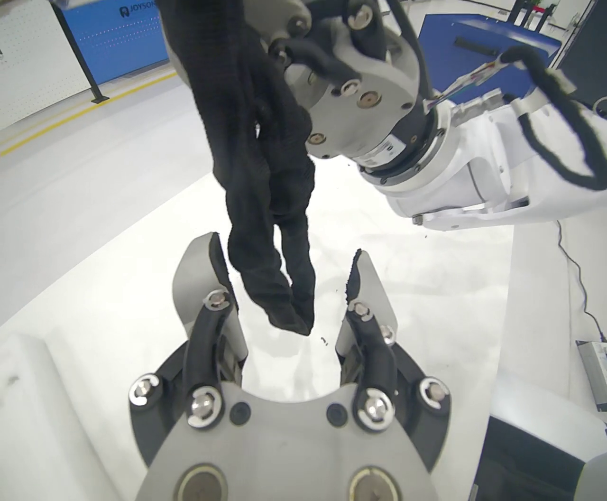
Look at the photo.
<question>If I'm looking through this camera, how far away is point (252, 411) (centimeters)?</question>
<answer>Approximately 5.8 cm.</answer>
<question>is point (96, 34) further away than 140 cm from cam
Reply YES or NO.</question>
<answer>YES.</answer>
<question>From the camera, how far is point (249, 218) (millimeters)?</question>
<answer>Approximately 92 mm.</answer>
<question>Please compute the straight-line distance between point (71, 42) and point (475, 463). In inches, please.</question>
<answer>Approximately 126.5 in.</answer>
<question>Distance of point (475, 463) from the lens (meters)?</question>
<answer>Approximately 0.222 m.</answer>
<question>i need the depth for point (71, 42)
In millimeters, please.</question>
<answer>Approximately 1648 mm.</answer>
